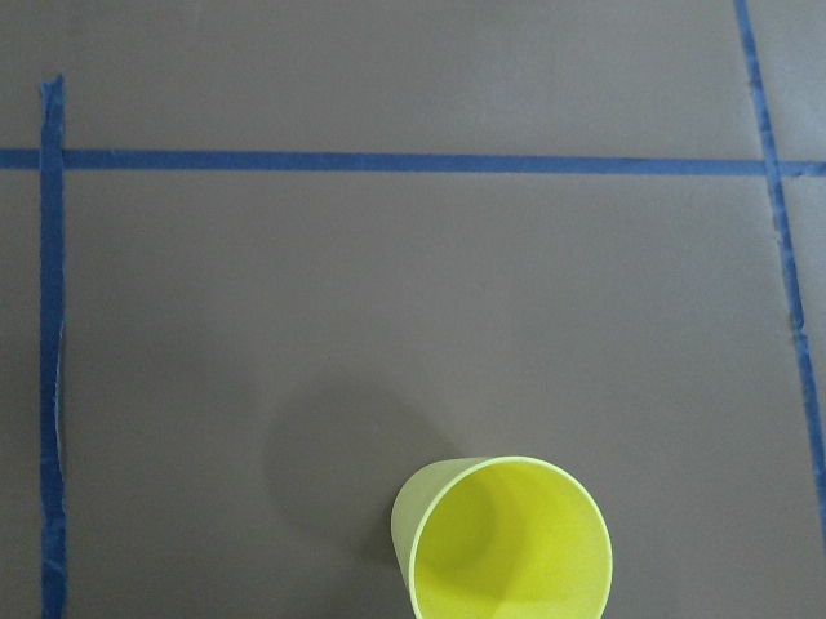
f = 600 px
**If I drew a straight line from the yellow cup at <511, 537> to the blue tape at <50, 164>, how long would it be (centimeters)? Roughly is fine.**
Roughly 27 cm.

